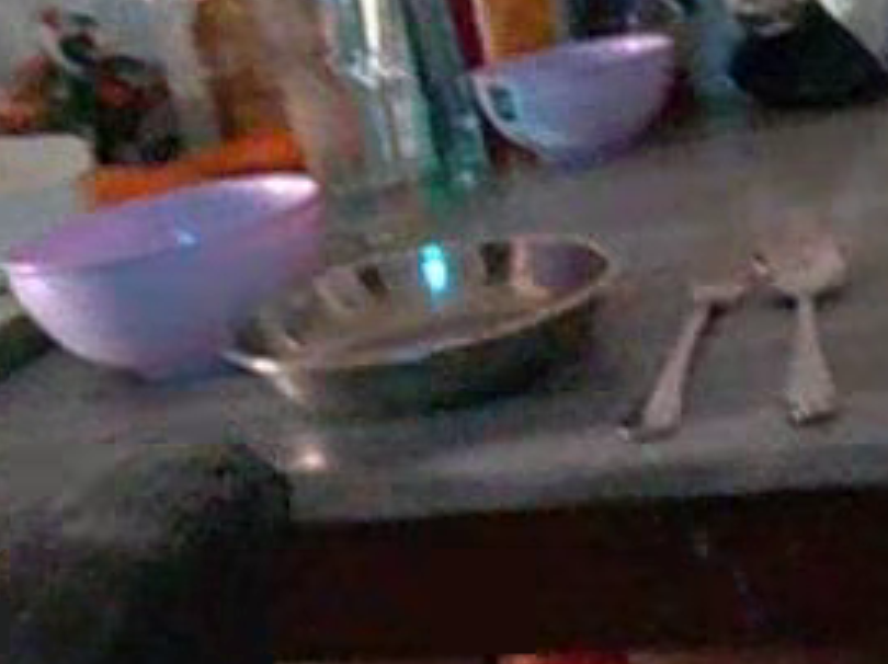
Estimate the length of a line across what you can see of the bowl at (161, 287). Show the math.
Physical size ≈ 12.0 cm
Opposite edges: (34, 318), (319, 249)
Size in the image = √((319 − 34)² + (318 − 249)²) = 293 px
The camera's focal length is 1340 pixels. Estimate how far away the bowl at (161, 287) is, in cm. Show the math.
Distance = focal length × physical size ÷ size in the image = 1340 × 12.0 ÷ 293 = 54.9 cm
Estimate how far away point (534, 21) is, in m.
0.977
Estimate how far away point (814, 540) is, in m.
0.422
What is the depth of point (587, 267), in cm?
53.4
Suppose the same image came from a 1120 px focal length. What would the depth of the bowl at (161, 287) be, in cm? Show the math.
Distance = focal length × physical size ÷ size in the image = 1120 × 12.0 ÷ 293 = 45.9 cm
